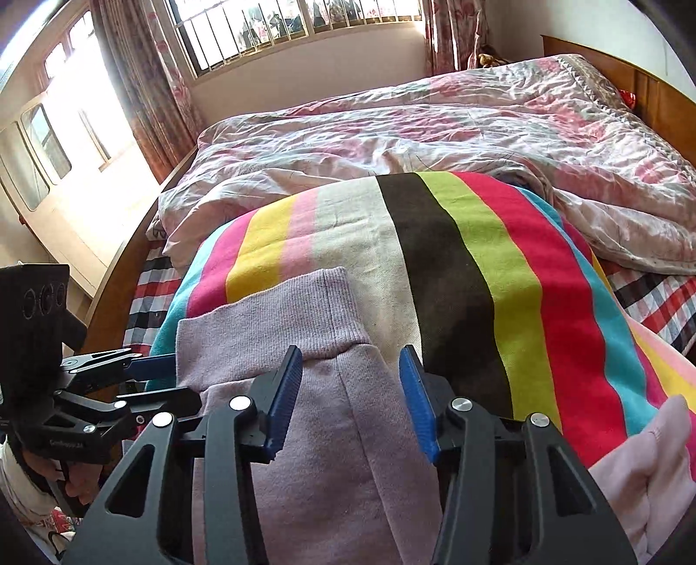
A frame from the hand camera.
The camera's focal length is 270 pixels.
Looking through the camera, the spot at [338, 277] is about 16.7 cm away.
The spot at [401, 272] has a depth from the camera of 16.5 cm.
In the depth comparison of the spot at [557, 398] and the spot at [330, 67], the closer one is the spot at [557, 398].
